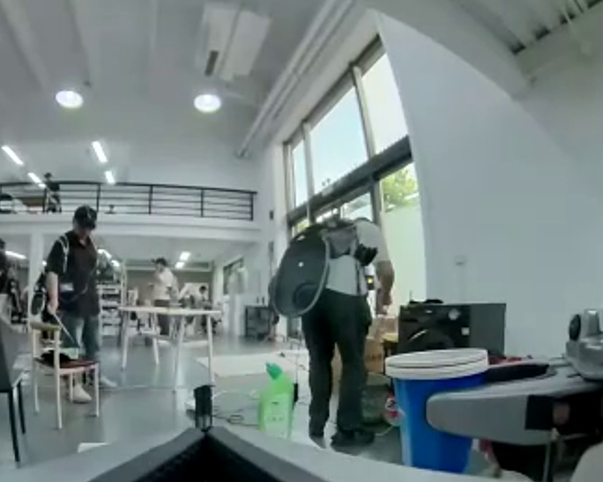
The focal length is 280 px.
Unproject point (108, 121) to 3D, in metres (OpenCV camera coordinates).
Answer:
(-4.194, -2.981, 5.326)

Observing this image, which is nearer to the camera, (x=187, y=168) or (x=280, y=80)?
(x=280, y=80)

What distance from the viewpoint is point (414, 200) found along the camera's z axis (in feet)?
11.37

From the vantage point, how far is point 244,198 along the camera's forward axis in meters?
6.76

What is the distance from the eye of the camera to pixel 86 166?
5.45 meters

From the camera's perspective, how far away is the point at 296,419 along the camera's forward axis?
1836 millimetres

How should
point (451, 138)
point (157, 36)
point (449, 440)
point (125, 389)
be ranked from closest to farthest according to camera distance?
point (449, 440) < point (125, 389) < point (451, 138) < point (157, 36)

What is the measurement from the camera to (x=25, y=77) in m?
3.91

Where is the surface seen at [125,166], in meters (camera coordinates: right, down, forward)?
(-4.033, -1.945, 5.781)

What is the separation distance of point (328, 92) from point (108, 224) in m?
5.01

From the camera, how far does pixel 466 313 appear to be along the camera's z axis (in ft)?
5.42

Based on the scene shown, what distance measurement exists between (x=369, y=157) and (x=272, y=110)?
8.090ft

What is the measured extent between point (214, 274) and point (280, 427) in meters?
6.26

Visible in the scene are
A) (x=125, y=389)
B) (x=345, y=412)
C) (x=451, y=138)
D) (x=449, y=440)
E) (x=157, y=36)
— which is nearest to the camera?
(x=449, y=440)

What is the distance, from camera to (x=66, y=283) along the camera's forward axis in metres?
1.60

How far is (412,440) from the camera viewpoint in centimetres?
16.3

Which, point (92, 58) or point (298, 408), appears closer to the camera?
point (298, 408)

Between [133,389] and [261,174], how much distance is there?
18.215 ft

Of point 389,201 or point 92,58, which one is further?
point 92,58

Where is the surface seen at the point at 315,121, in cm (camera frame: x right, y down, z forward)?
(33.2, -224.0, 538.0)

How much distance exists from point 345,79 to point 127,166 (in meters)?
5.01

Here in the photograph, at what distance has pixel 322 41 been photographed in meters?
3.99

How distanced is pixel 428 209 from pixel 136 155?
6.11 m
